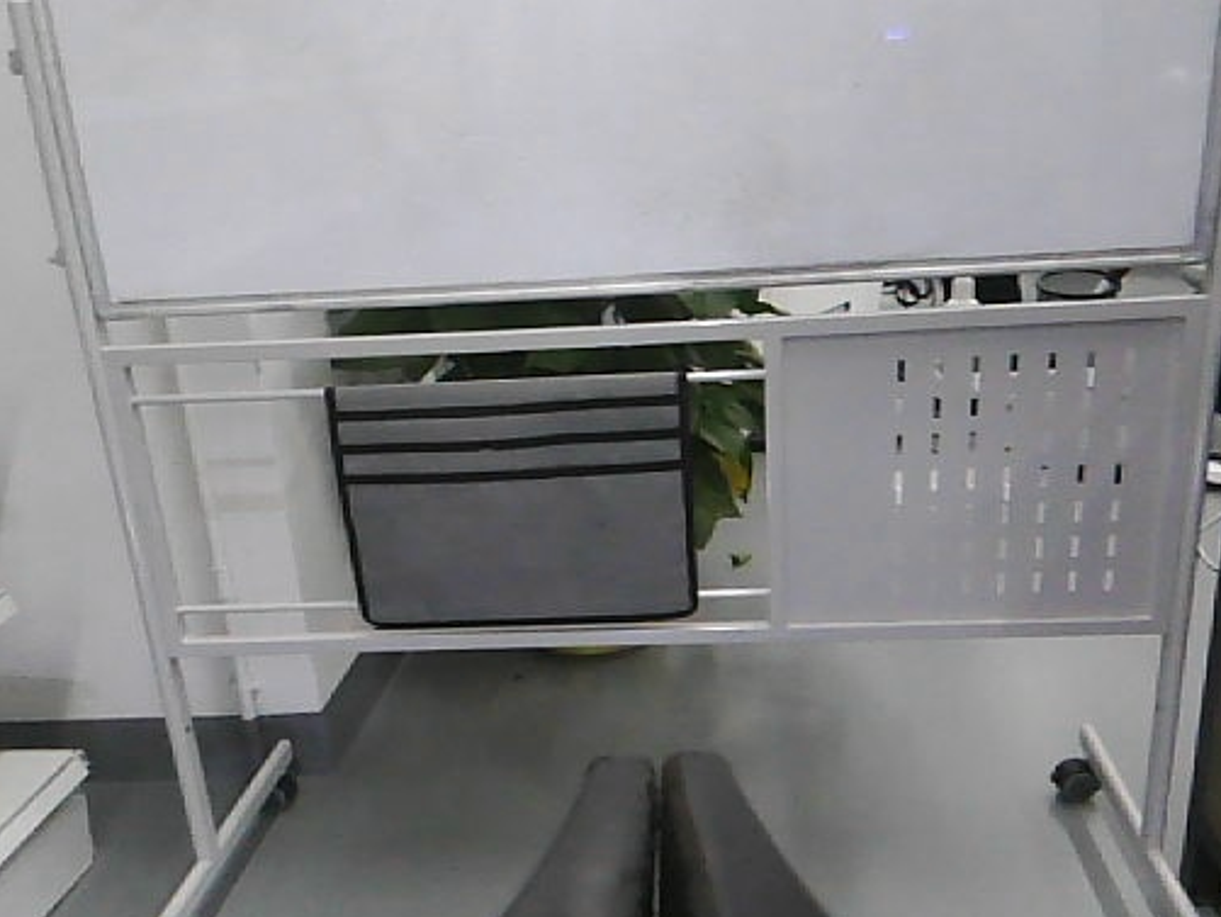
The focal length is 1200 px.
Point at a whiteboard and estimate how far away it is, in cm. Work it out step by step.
Pixel: (273, 144)
Edges: (69, 150), (1205, 150)
Size in pixels = 1205 - 69 = 1136 px
Real size ≈ 115.2 cm
Depth = focal length * real size / size in pixels = 1200 * 115.2 / 1136 = 121.7 cm
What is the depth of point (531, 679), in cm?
222.4
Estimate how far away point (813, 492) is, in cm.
134.7
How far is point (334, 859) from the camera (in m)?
1.732
